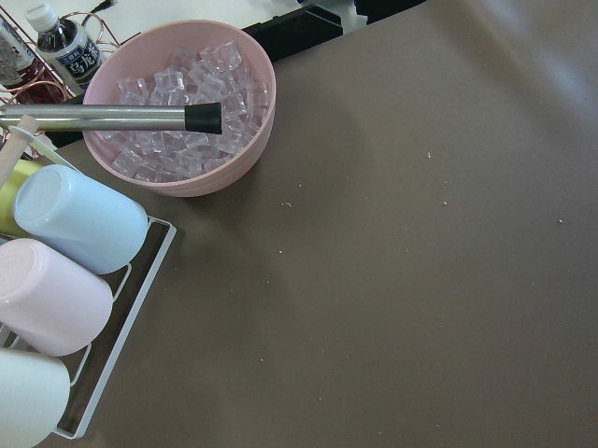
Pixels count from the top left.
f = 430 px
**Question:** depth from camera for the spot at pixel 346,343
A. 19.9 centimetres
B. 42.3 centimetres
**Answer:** B. 42.3 centimetres

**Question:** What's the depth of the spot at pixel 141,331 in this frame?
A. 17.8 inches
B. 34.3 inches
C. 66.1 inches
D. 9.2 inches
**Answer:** A. 17.8 inches

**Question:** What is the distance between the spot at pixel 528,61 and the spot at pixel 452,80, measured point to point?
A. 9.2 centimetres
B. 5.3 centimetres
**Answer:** A. 9.2 centimetres

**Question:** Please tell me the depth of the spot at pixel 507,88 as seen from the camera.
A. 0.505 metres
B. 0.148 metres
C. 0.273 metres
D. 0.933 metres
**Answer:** A. 0.505 metres

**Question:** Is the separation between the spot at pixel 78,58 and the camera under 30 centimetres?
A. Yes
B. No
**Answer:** B. No

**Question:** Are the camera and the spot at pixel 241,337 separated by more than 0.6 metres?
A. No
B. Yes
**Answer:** A. No

